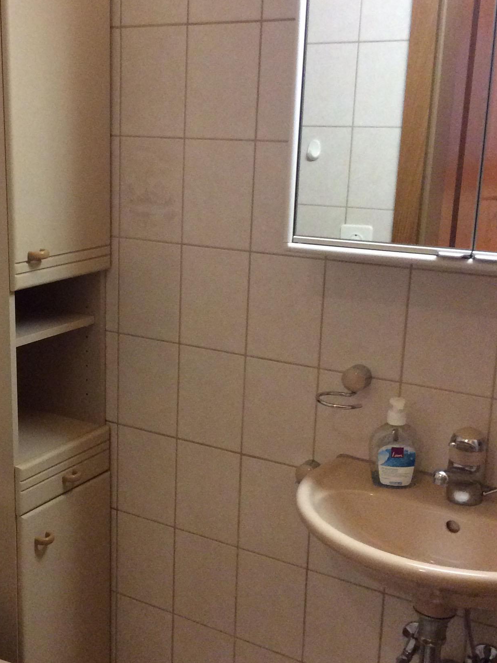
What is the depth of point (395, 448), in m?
1.606
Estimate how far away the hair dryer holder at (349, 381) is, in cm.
165.8
